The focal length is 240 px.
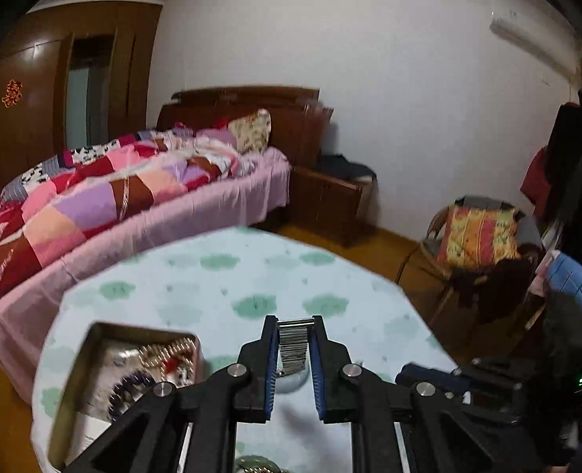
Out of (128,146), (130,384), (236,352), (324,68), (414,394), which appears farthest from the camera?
(324,68)

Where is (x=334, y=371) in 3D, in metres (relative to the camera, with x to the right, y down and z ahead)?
(0.016, 0.047, 0.076)

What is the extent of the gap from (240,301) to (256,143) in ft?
4.969

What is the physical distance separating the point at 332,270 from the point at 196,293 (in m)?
0.239

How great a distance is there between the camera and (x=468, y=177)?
1399mm

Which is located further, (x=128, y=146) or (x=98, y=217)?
(x=128, y=146)

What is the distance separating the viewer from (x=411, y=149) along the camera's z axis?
1555 millimetres

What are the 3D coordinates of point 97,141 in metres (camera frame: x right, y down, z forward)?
(-2.523, -1.328, 2.273)

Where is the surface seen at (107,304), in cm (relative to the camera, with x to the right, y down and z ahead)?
(-28.1, 9.5, 28.2)

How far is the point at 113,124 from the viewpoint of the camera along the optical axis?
2267 mm

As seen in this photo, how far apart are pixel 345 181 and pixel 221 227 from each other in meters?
0.863

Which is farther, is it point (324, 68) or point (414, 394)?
point (324, 68)

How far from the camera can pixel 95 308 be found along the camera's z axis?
0.270 metres

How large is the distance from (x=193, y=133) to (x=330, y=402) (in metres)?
2.209

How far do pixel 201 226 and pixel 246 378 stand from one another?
3.558 feet

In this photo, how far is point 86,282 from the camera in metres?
0.305

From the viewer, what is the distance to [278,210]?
5.943 ft

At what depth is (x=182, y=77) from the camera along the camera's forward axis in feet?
7.327

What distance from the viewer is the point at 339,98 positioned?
165.0 centimetres

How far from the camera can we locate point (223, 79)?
202.1cm

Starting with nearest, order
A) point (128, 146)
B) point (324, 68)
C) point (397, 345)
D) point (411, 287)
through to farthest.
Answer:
point (397, 345) < point (128, 146) < point (411, 287) < point (324, 68)

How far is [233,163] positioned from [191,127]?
120.1 cm

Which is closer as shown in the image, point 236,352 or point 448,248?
point 236,352
